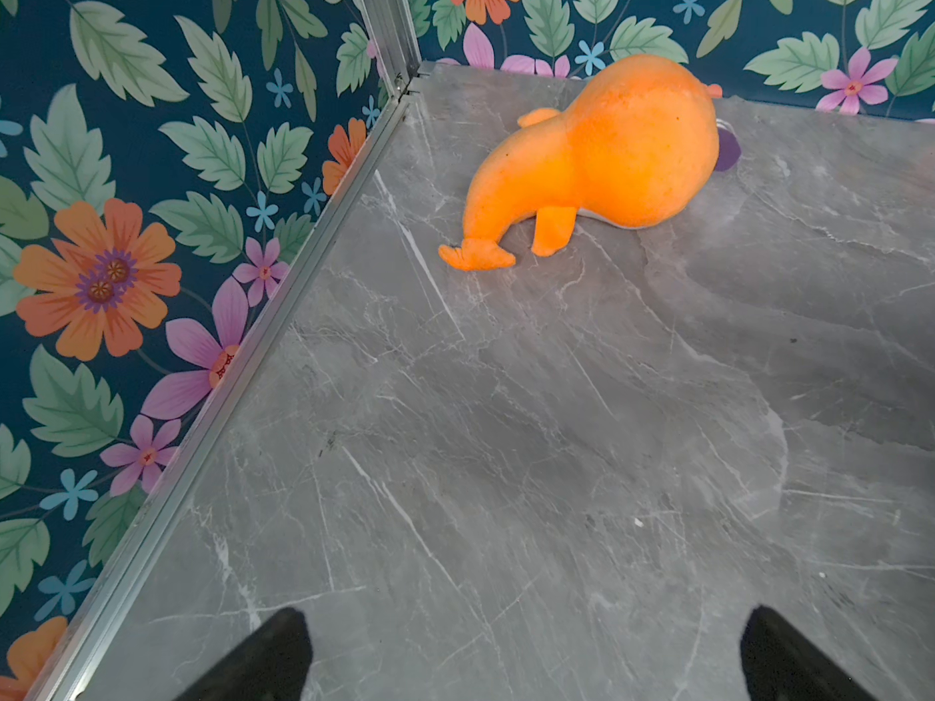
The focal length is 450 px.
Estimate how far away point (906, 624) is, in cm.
25.0
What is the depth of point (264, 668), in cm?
7.5
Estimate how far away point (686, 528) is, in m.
0.279
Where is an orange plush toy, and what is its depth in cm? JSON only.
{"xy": [618, 158], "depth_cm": 31.6}
